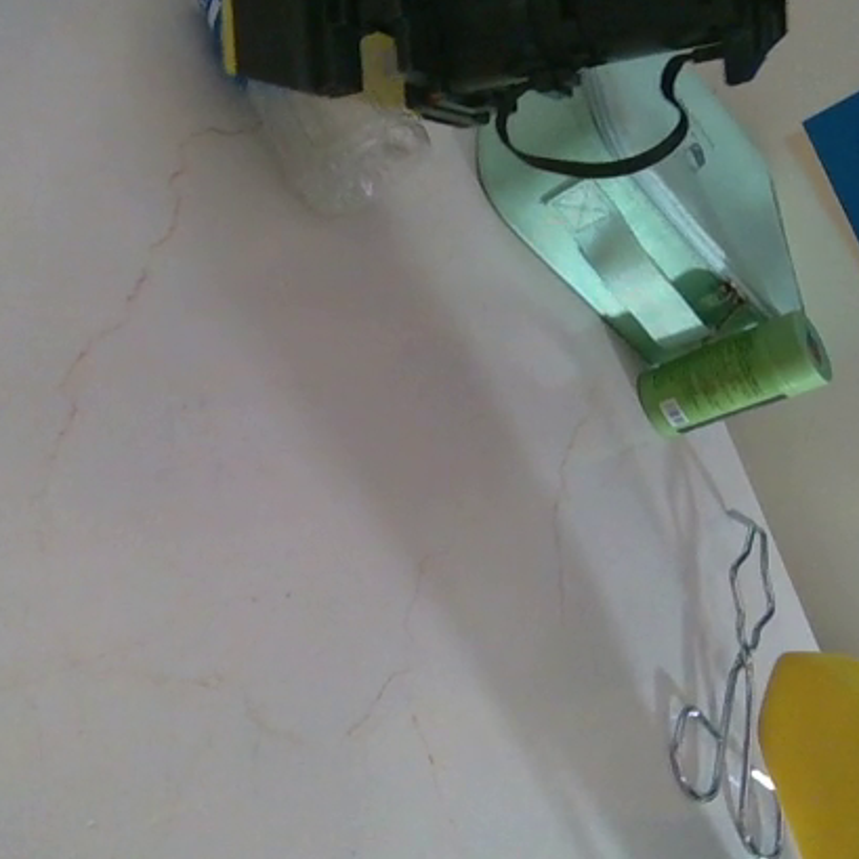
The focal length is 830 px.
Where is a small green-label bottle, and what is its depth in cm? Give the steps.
Pixel: (736, 372)
Endpoints: (719, 336), (744, 410)
Size in pixels = √((744 - 719)² + (410 - 336)²) = 78 px
Physical size ≈ 4.9 cm
Distance from the camera = focal length · physical size / size in pixels = 830 · 4.9 / 78 = 52.1 cm
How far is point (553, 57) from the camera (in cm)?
29.9
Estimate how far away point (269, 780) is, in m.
0.266
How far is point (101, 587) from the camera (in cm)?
25.2
